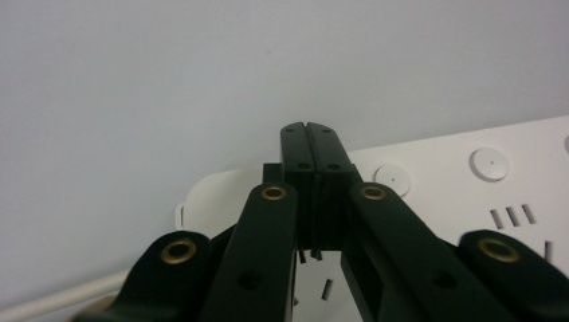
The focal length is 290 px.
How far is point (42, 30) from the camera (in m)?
0.214
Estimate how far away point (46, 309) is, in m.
0.122
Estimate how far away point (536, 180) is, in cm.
12.0
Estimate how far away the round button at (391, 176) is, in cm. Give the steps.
Physical span: about 1.4 cm
Opposite edges: (378, 170), (409, 186)
Span in pixels = sqrt((409 - 378)^2 + (186 - 170)^2) = 35 px
Depth = focal length * physical span / span in pixels = 290 * 1.4 / 35 = 11.6 cm
